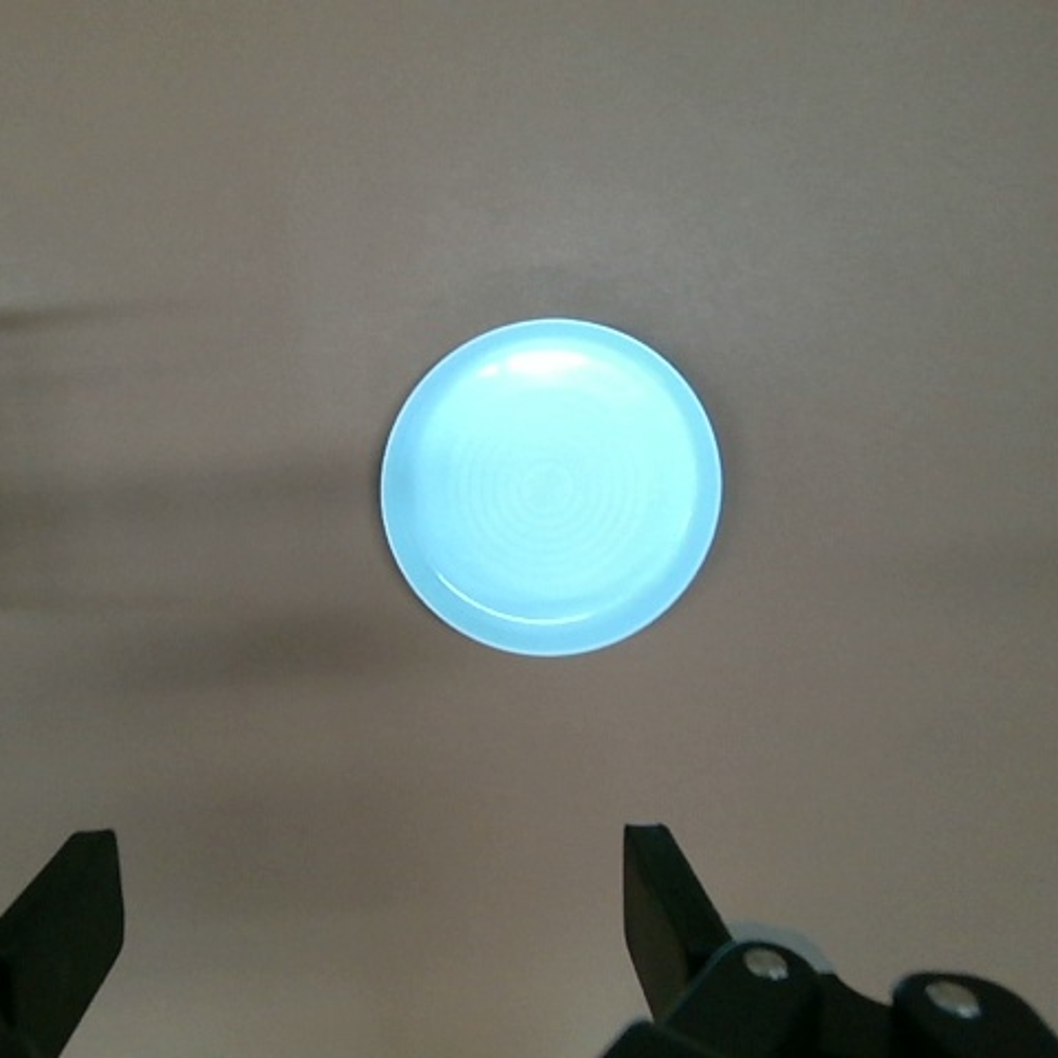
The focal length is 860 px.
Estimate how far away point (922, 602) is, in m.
0.48
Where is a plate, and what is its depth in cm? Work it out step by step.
Position in the image: (552, 474)
Opposite edges: (382, 488), (719, 488)
Span in the image = 719 - 382 = 337 px
Real span: about 18.5 cm
Depth = focal length * real span / span in the image = 860 * 18.5 / 337 = 47.2 cm
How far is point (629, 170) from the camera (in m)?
0.45
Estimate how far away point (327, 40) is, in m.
0.44
